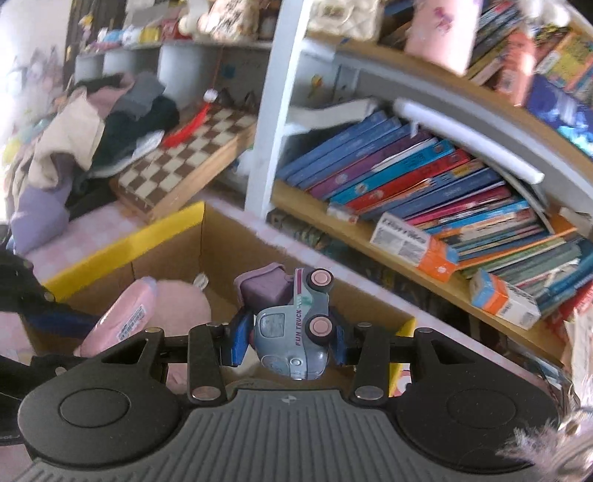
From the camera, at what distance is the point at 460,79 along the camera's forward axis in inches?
9.81

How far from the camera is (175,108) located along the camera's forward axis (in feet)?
1.80

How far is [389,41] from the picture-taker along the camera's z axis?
1.021ft

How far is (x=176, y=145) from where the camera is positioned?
1.481 feet

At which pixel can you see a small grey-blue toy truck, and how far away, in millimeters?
(297, 326), 117 millimeters

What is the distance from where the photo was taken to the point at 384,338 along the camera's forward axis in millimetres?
86

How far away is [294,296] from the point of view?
0.13 meters

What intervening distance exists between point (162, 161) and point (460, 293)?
1.801 feet

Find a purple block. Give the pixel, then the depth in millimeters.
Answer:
(261,287), 137 millimeters

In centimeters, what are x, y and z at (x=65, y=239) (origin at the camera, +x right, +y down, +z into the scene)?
(-35.9, -1.3, 34.0)

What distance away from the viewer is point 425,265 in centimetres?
39.6

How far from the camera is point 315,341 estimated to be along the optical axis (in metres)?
0.11

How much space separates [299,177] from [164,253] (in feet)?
1.08

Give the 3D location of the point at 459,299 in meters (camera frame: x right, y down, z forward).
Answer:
(0.269, 0.083, 0.369)

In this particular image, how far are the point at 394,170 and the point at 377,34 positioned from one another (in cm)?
22.3

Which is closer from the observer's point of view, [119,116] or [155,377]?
[155,377]

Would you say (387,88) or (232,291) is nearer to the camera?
(232,291)

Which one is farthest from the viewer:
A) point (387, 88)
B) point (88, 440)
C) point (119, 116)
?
point (387, 88)

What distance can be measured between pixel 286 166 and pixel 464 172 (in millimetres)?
325
